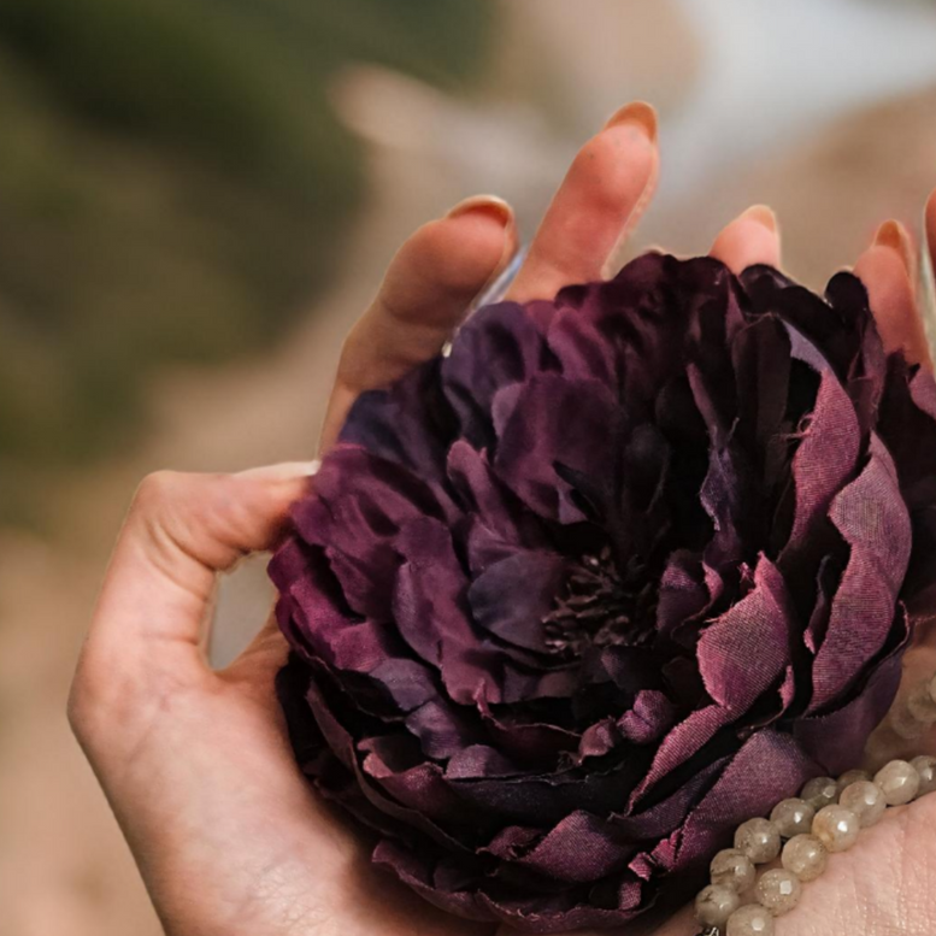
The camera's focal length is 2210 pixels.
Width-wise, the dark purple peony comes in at 10.5cm.
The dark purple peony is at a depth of 33.8cm.
